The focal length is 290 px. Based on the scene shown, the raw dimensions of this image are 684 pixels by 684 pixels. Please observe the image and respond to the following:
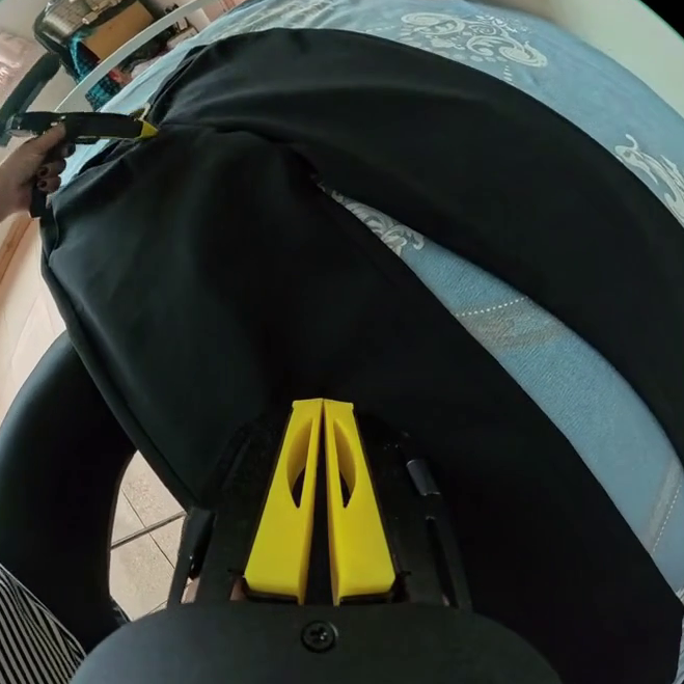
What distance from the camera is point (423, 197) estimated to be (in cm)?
18.7

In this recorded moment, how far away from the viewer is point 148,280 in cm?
21.5

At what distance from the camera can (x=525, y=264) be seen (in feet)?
0.563

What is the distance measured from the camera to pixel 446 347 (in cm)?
17.1

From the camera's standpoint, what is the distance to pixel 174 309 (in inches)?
7.97

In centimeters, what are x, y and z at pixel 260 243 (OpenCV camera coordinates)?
(-5.4, -6.9, 19.3)

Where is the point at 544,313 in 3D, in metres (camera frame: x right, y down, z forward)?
(0.134, -0.025, 0.171)

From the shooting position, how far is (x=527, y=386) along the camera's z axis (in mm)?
162

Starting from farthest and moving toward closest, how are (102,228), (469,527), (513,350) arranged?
(102,228) → (513,350) → (469,527)

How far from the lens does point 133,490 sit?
0.732 metres

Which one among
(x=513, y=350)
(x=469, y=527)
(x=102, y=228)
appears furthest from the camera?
(x=102, y=228)

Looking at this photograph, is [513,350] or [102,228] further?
[102,228]

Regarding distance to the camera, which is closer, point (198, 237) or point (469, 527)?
point (469, 527)

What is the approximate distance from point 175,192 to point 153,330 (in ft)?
0.408

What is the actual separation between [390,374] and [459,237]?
10.3cm

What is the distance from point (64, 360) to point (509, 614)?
45.2 centimetres

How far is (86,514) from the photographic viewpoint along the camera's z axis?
0.194m

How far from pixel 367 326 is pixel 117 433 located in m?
0.279

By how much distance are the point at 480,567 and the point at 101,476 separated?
1.179 ft

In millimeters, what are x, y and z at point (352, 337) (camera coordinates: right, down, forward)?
(6, -3, 177)

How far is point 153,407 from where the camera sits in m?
0.197

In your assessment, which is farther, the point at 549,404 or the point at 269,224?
the point at 269,224

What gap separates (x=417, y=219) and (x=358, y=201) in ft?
0.150
